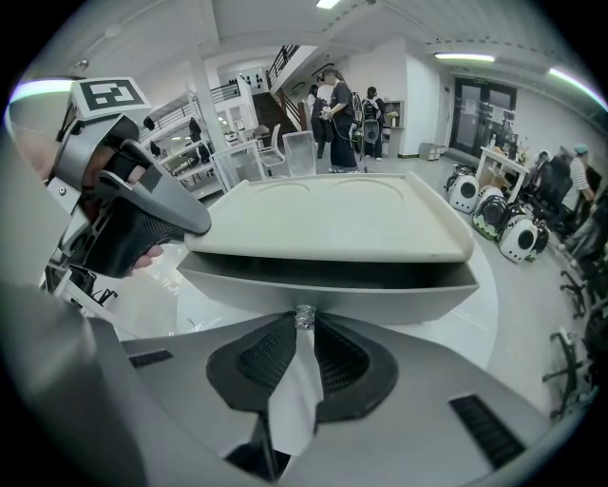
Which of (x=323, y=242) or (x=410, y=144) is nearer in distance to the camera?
(x=323, y=242)

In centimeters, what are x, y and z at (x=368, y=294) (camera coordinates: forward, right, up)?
(8.7, 4.0, -3.4)

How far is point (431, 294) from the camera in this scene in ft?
0.26

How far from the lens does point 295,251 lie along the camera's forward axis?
0.10 m

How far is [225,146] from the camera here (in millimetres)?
2139

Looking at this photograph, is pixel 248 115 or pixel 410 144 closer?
pixel 410 144

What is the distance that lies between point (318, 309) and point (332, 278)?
0.04 meters

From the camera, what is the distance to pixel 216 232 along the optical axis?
0.12 meters

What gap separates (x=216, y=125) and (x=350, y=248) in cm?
317.0

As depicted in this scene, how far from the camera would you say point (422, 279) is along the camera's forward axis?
0.405 ft

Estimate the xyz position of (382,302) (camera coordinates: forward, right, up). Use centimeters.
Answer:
(9.2, 5.5, -4.4)

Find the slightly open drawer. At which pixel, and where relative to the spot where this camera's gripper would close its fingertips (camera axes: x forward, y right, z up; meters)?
(400, 299), offset (-0.021, 0.072, 0.013)

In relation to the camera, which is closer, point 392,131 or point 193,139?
point 193,139

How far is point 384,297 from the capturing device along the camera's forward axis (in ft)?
0.28

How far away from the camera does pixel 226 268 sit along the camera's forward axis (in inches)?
6.07

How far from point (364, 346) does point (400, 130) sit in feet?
13.07

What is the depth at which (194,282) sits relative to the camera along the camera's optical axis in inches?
4.73

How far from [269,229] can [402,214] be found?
0.367 ft
